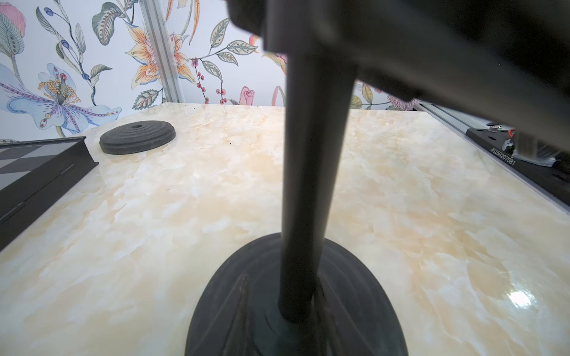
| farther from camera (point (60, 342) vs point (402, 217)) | Point (402, 217) |
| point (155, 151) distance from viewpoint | 319 millimetres |
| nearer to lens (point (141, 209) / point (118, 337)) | Point (118, 337) |
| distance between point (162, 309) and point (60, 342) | 52 millimetres |
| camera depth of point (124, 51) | 506 millimetres |
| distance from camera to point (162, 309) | 125 millimetres |
